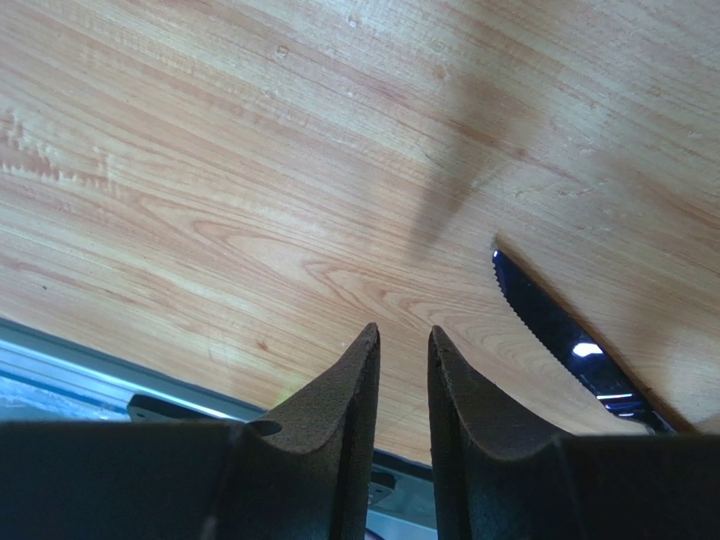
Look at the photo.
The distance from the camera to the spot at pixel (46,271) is 24.6 cm.
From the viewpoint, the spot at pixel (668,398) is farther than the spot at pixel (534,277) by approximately 3.5 cm.
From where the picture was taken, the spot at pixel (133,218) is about 19.2 cm away.
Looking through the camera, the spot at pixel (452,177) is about 13.6 cm away.
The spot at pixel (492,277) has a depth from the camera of 16.4 cm.
